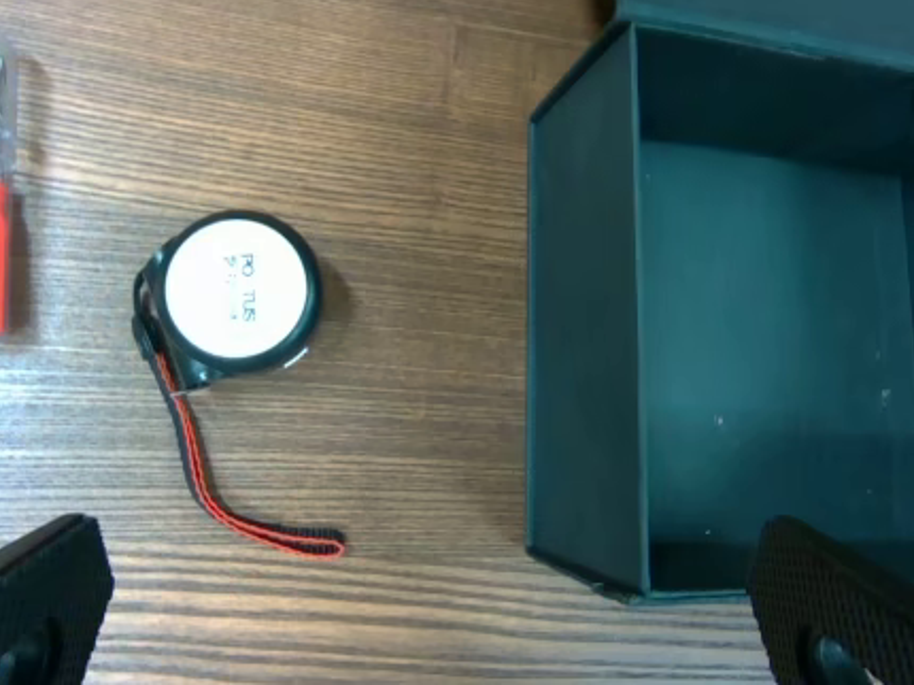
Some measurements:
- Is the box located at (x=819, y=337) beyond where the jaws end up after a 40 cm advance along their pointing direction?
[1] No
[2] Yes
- 1
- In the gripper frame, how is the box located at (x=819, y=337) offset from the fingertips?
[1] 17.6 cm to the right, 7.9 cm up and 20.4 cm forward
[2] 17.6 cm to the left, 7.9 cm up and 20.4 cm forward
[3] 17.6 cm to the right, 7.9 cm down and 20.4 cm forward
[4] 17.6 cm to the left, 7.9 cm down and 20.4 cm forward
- 3
